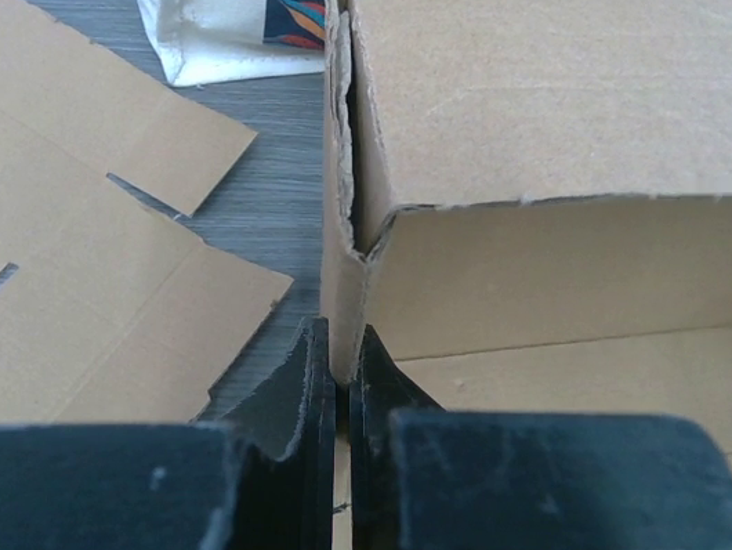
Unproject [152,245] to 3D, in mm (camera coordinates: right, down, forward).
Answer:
(-103, -14, 258)

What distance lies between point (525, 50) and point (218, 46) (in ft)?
0.773

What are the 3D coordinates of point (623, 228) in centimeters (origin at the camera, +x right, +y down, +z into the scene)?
(8.7, -1.6, 18.4)

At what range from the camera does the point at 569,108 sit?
0.304ft

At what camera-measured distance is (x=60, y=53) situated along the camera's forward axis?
295 millimetres

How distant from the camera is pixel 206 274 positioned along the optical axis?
0.255 metres

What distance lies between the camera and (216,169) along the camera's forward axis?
27.3 cm

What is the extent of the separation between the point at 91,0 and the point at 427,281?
10.93 inches

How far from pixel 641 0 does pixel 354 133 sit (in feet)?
0.230

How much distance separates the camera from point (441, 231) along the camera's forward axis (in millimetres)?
171

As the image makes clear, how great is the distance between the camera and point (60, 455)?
3.2cm

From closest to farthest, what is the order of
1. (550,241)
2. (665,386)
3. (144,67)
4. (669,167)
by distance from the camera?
1. (669,167)
2. (550,241)
3. (665,386)
4. (144,67)

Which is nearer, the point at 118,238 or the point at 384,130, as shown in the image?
the point at 384,130

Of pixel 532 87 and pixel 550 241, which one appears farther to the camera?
pixel 550 241

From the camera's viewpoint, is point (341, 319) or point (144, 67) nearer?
point (341, 319)

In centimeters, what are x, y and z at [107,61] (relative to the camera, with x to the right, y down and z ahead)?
(-14.4, -11.9, 29.6)

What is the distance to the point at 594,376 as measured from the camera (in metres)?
0.246

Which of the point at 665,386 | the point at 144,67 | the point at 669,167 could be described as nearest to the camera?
the point at 669,167

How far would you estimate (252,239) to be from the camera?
0.875ft

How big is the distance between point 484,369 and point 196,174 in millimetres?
168

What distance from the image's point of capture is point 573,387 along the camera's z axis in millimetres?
243

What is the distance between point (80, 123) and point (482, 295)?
8.86 inches

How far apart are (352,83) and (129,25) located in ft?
0.900
